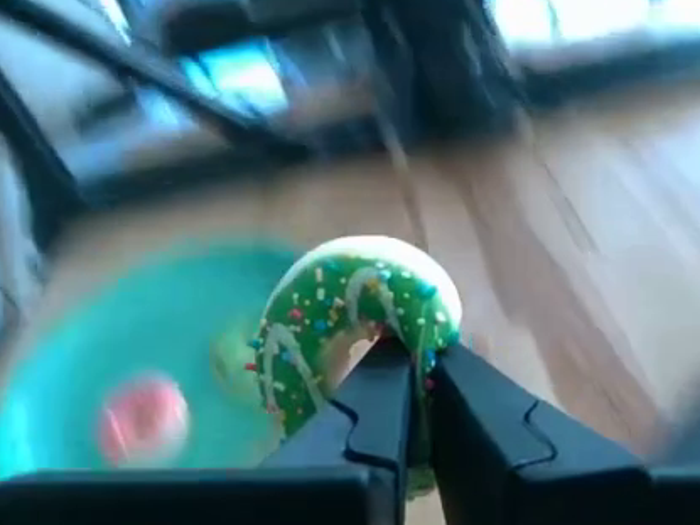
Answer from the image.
**Question:** Compare the depth of the green-iced donut near (358, 330) and pixel (41, 36); which is closer to the camera?
(A) pixel (41, 36)
(B) the green-iced donut near (358, 330)
**Answer:** B

**Question:** Farther one, pixel (103, 164) or pixel (577, 341)?
(A) pixel (103, 164)
(B) pixel (577, 341)
**Answer:** A

**Question:** What's the camera depth reading for pixel (306, 227)?
(A) 20.3 centimeters
(B) 41.8 centimeters
(C) 9.9 centimeters
**Answer:** B

**Question:** For pixel (263, 281) and pixel (177, 92), whose distance to the camera is larger?
(A) pixel (263, 281)
(B) pixel (177, 92)
**Answer:** B

**Question:** Let me know the depth of pixel (34, 112).
(A) 44.6 centimeters
(B) 77.8 centimeters
**Answer:** A

